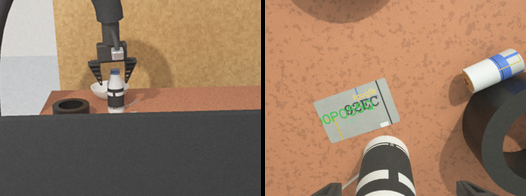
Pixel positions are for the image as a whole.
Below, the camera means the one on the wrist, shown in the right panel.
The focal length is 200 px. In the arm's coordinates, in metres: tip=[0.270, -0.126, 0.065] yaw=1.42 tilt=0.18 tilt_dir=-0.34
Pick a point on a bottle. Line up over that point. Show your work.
Bottle: at (385, 180)
Going straight down, the gripper lands at: (393, 115)
Offset right in the picture ≈ -0.008 m
Offset up in the picture ≈ -0.025 m
Picture right, in the arm's axes = (cos(yaw), sin(yaw)) = (cos(1.42), sin(1.42)) = (0.150, 0.989)
Picture up, in the arm's axes = (-sin(yaw), cos(yaw)) = (-0.989, 0.150)
Move = offset right · picture right + offset up · picture up = -0.008 · (0.150, 0.989) + (-0.025) · (-0.989, 0.150) = (0.024, -0.012) m
Target = tip + move = (0.270, -0.126) + (0.024, -0.012) = (0.294, -0.138) m
Distance to move = √(0.024² + (-0.012)²) = 0.027 m
Lined up before moving (within 0.02 m)? 0.027 ≥ 0.02, so no
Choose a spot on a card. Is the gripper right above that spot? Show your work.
Card: at (357, 110)
Going straight down, the gripper lands at: (393, 115)
Offset right in the picture ≈ -0.041 m
Offset up in the picture ≈ 0.007 m
Picture right, in the arm's axes = (cos(yaw), sin(yaw)) = (cos(1.42), sin(1.42)) = (0.150, 0.989)
Picture up, in the arm's axes = (-sin(yaw), cos(yaw)) = (-0.989, 0.150)
Move = offset right · picture right + offset up · picture up = -0.041 · (0.150, 0.989) + 0.007 · (-0.989, 0.150) = (-0.013, -0.039) m
Target = tip + move = (0.270, -0.126) + (-0.013, -0.039) = (0.257, -0.165) m
Distance to move = √((-0.013)² + (-0.039)²) = 0.041 m
Lined up (within 0.02 m)? 0.041 ≥ 0.02, so no
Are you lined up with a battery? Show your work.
Battery: at (493, 70)
Going straight down, the gripper lands at: (393, 115)
Offset right in the picture ≈ 0.093 m
Offset up in the picture ≈ 0.056 m
Picture right, in the arm's axes = (cos(yaw), sin(yaw)) = (cos(1.42), sin(1.42)) = (0.150, 0.989)
Picture up, in the arm's axes = (-sin(yaw), cos(yaw)) = (-0.989, 0.150)
Move = offset right · picture right + offset up · picture up = 0.093 · (0.150, 0.989) + 0.056 · (-0.989, 0.150) = (-0.041, 0.100) m
Target = tip + move = (0.270, -0.126) + (-0.041, 0.100) = (0.229, -0.026) m
Distance to move = √((-0.041)² + 0.100²) = 0.108 m
Lined up (within 0.02 m)? 0.108 ≥ 0.02, so no
